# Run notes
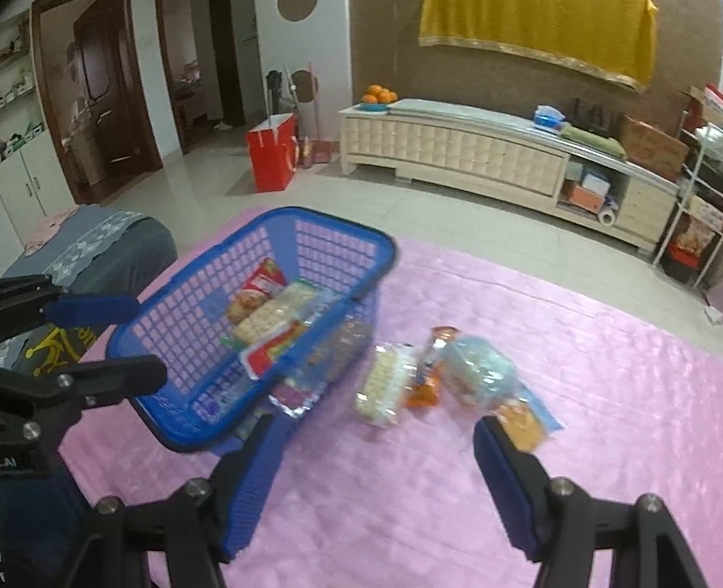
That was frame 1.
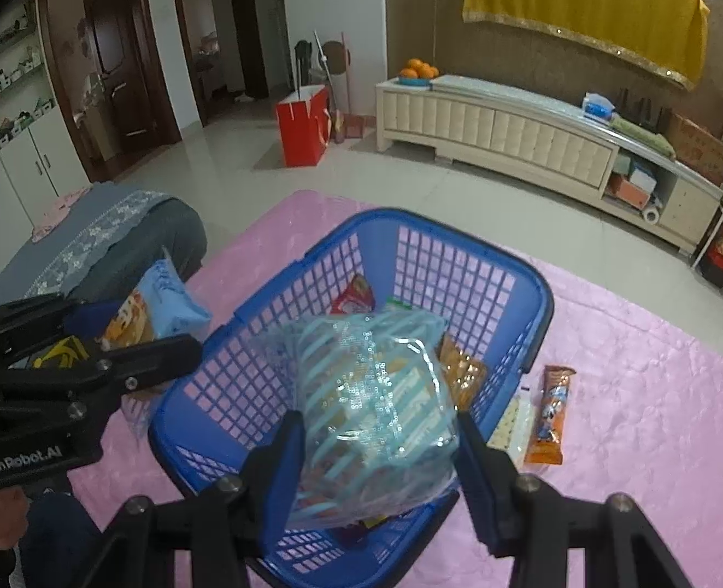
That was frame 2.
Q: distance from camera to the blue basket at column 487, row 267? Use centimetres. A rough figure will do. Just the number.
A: 25
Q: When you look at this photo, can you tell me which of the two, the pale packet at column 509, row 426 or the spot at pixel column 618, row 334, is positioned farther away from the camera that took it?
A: spot at pixel column 618, row 334
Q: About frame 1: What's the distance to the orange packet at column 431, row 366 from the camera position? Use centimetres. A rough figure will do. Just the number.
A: 34
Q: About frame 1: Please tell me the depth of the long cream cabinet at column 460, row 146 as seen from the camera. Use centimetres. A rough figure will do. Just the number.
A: 139
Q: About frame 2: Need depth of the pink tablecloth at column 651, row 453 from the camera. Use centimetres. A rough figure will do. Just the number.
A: 22
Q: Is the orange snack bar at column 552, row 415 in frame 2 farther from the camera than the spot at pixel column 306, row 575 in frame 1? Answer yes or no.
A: yes
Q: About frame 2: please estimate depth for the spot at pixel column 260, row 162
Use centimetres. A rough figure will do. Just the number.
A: 167
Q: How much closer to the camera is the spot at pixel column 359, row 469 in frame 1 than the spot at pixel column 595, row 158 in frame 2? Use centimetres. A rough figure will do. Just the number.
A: 80
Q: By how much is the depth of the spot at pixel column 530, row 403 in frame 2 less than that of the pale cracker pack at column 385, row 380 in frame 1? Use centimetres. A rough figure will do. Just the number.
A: 6
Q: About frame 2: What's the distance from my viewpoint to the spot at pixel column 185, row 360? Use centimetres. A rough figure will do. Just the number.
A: 13
